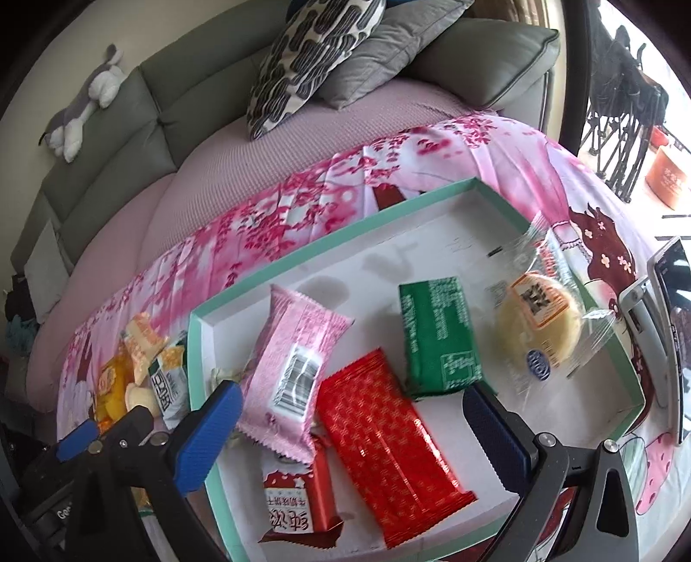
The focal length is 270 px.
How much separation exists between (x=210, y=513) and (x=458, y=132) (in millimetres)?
505

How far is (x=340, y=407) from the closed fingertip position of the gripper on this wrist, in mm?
43

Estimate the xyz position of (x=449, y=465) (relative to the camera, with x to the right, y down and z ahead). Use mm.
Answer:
(59, 96, 129)

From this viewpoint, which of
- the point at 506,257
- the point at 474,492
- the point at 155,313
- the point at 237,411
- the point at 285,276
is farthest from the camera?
the point at 155,313

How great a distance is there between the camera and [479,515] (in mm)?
111

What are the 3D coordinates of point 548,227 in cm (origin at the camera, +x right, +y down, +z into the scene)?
(13.4, -5.3, 13.7)

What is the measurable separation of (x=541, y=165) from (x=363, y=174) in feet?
0.733

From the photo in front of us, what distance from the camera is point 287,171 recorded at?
1.152 feet

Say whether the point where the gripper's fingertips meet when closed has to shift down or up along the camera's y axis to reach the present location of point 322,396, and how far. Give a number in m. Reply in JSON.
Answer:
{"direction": "down", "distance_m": 0.024}

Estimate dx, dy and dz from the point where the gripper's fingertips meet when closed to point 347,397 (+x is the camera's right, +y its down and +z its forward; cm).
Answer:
(-0.3, 2.3, 3.3)

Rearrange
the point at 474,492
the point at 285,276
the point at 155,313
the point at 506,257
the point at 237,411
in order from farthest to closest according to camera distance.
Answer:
the point at 155,313 → the point at 285,276 → the point at 506,257 → the point at 474,492 → the point at 237,411

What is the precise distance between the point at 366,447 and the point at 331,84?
549 mm

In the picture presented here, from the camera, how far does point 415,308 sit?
0.161 metres

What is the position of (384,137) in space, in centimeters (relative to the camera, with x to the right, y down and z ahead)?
(4.9, -24.5, 33.1)

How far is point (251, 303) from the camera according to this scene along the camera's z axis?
0.234 metres

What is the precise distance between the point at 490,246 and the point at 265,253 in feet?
0.719

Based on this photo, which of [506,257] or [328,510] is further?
[506,257]

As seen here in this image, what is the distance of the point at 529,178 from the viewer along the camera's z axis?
0.219 metres

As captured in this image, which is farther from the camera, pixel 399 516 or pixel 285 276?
pixel 285 276

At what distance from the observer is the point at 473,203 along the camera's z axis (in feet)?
0.697

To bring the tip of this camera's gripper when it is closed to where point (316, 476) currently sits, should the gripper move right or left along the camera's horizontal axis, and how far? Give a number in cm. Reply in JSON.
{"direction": "left", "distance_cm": 2.1}

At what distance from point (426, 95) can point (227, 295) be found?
1.572 ft

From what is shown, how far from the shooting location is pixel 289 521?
0.118 m

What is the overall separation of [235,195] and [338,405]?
1.180 ft

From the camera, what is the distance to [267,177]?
360 millimetres

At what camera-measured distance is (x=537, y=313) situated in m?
0.118

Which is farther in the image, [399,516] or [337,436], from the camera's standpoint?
[337,436]
